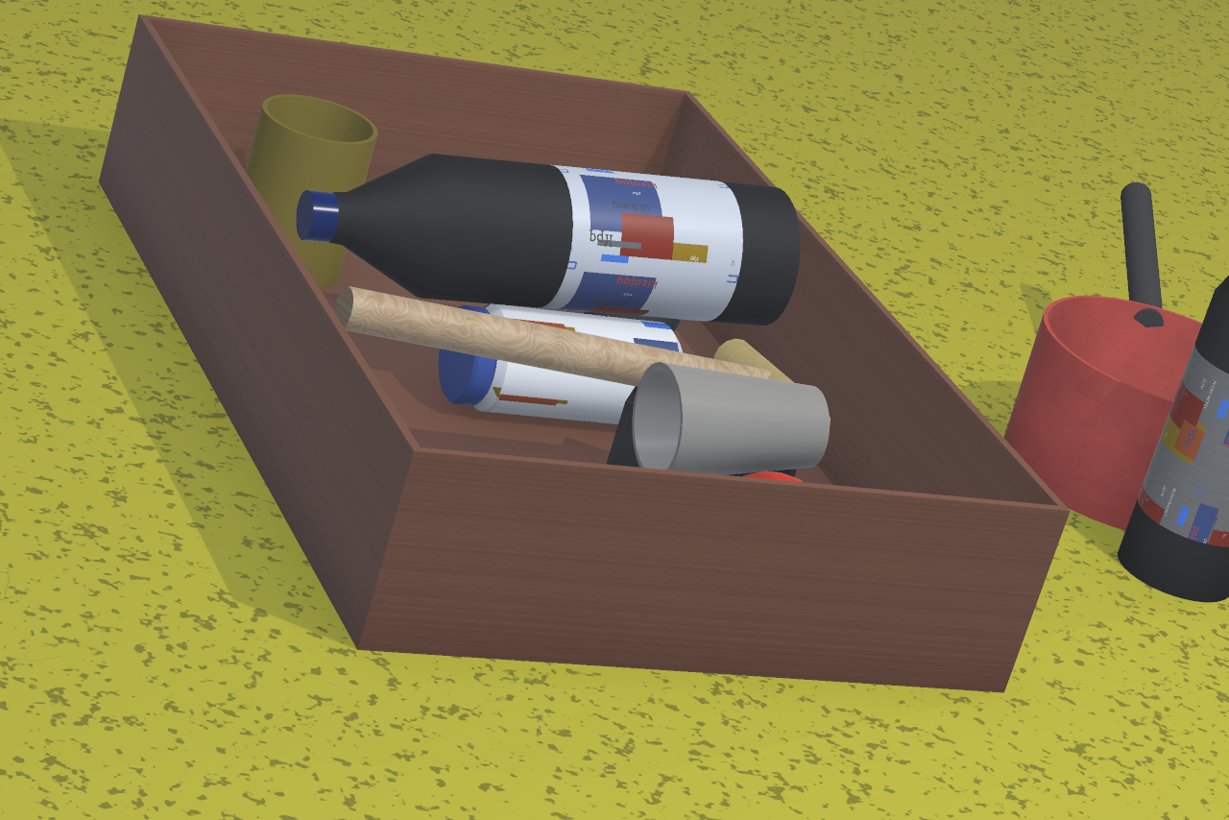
- Give me the depth of the spot at (384, 178).
A) 16.67m
B) 4.40m
C) 2.26m
D) 8.56m
- C
- Need depth of the hammer at (529, 340) from the camera.
A) 2.17m
B) 1.20m
C) 3.93m
- A
- does the spot at (1027, 594) exceed 1.5m in distance from the camera
A) No
B) Yes
- B
- Let me know the depth of the pot at (1090, 408).
A) 5.02m
B) 10.44m
C) 2.41m
- C
